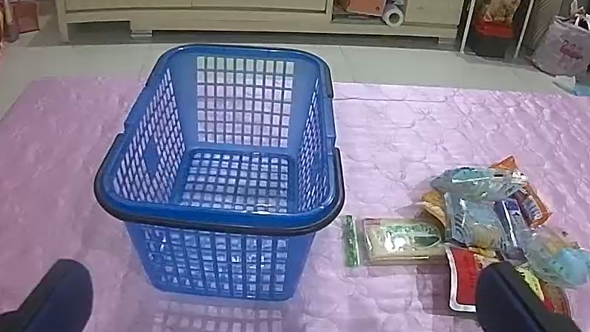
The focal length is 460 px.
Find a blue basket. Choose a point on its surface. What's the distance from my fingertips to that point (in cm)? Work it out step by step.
Where the fingertips would meet: pixel (279, 247), depth ≈ 13.1 cm
Blue basket: pixel (221, 174), depth ≈ 51.5 cm
Ahead = object depth − fingertip depth = 51.5 − 13.1 = 38.4 cm
Right of the fingertips ≈ -6.5 cm
Down from the fingertips ≈ 1.8 cm
Distance = √(ahead² + right² + down²) = √(38.4² + (-6.5)² + 1.8²) = 39.0 cm
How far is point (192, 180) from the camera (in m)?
0.504
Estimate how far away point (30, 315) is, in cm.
8.0
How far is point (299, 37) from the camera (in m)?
1.846
